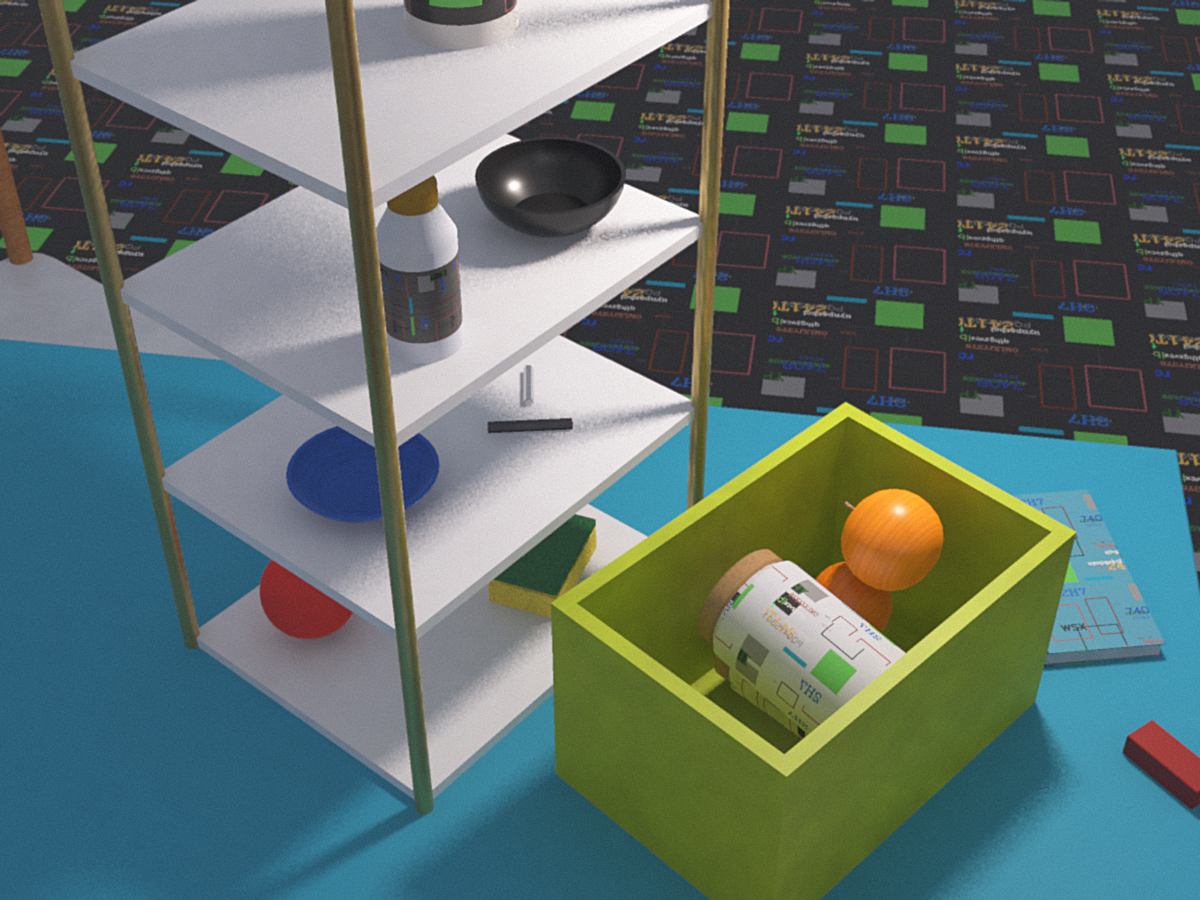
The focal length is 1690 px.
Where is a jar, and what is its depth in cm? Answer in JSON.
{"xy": [792, 638], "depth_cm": 110.0}
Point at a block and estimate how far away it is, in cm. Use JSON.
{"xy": [1166, 761], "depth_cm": 118.1}
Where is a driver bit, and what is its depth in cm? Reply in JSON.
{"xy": [530, 425], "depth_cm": 122.1}
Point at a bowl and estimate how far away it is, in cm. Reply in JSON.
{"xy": [350, 475], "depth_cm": 118.2}
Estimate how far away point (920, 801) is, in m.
1.169
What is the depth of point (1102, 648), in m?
1.271
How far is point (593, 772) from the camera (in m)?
1.155
